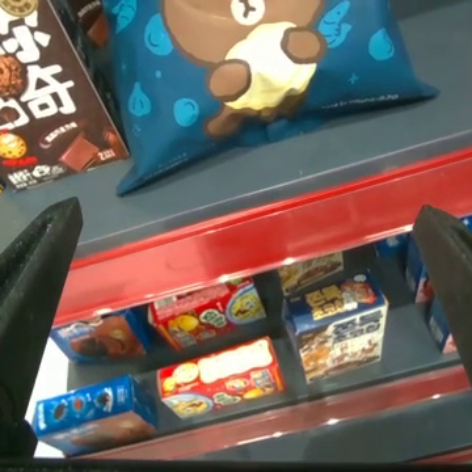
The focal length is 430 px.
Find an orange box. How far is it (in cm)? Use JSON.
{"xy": [232, 375], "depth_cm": 51.6}
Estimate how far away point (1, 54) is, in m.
0.228
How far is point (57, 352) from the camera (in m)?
0.675
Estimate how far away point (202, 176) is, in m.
0.269
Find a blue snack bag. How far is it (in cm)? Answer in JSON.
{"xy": [241, 70], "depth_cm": 22.0}
